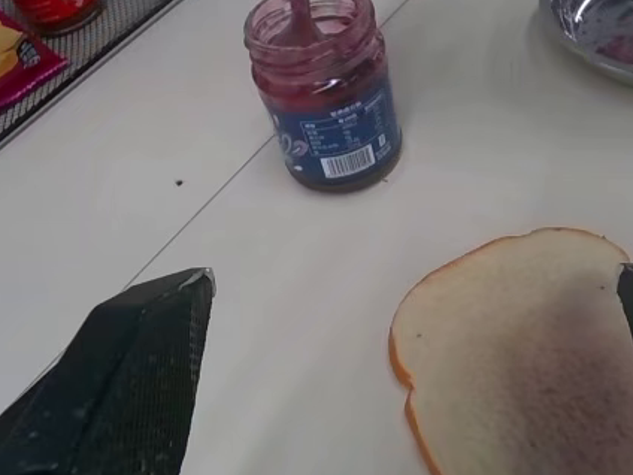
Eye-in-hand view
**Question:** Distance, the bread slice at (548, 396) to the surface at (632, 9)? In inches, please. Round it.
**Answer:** Around 9 in.

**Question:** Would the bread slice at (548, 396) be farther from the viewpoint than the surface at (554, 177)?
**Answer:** No.

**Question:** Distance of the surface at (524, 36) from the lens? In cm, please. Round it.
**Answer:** Around 32 cm.

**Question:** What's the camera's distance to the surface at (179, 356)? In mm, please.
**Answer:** Around 86 mm.

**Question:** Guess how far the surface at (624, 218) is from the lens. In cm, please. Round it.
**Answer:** Around 23 cm.

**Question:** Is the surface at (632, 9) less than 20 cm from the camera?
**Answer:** No.

